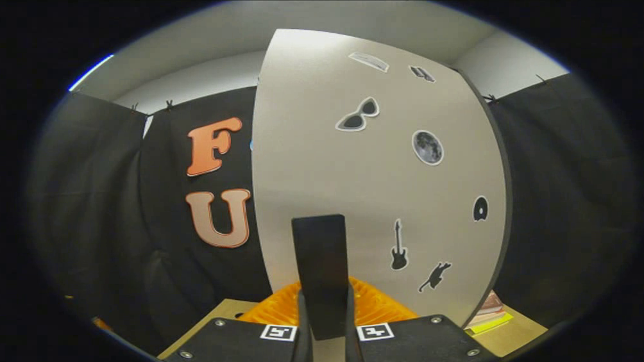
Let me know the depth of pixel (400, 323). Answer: 5.9 centimeters.
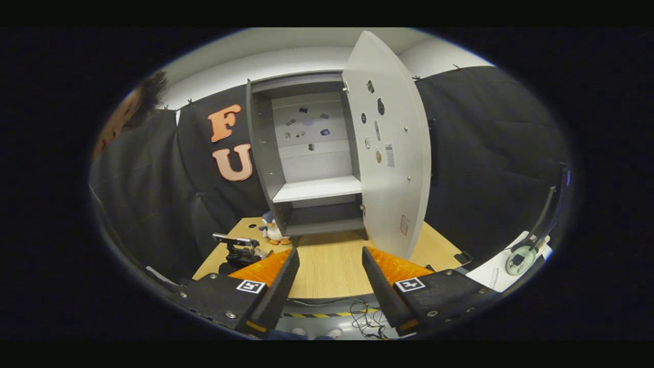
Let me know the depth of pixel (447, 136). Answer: 77.6 centimeters.
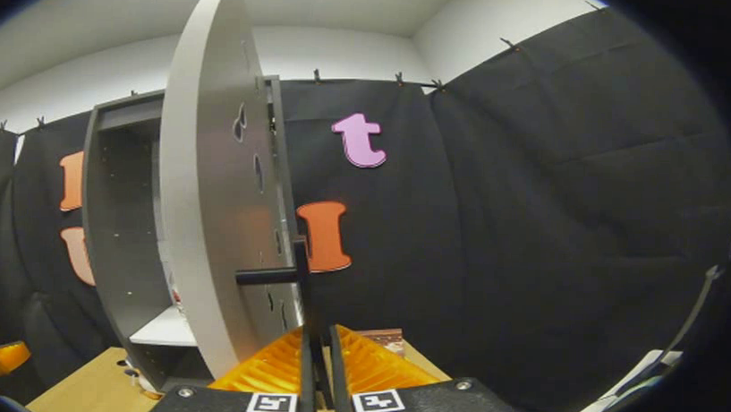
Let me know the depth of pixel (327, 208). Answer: 103.9 centimeters.
